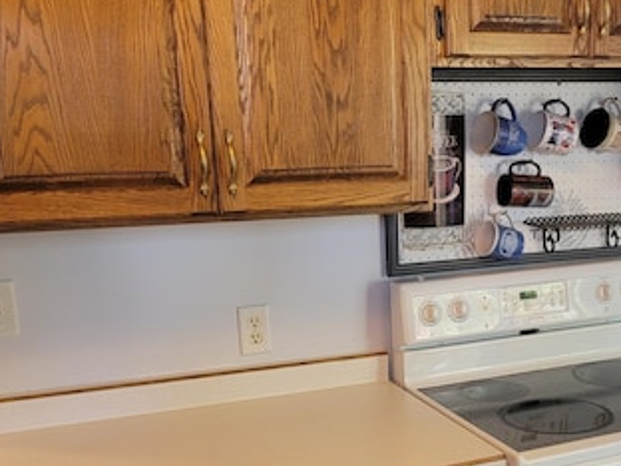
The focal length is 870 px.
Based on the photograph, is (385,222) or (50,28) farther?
(385,222)

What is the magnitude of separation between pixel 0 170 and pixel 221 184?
1.24 feet

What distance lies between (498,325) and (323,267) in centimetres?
46

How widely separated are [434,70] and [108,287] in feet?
2.98

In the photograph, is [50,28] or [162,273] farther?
[162,273]

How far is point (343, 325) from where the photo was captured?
214 centimetres

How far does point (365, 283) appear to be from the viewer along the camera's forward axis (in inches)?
84.7

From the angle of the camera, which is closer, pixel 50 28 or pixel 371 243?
pixel 50 28

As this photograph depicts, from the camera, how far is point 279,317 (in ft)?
6.89

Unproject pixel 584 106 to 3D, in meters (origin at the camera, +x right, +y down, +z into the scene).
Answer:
(0.72, -0.33, 2.27)

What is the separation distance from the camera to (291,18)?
67.8 inches

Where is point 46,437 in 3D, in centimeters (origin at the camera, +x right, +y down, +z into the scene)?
(-55, 43, 190)

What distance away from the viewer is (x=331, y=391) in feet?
6.90

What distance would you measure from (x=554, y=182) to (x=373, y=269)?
1.79ft

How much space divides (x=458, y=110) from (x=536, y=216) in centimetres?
36

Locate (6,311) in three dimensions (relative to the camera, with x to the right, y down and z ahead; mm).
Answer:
(-637, 172, 1943)

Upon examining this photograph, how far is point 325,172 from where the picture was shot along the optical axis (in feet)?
5.81

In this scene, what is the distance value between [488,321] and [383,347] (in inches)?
10.8

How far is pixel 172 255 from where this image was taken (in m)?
2.02

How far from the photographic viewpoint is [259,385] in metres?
2.09

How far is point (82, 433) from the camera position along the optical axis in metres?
1.91
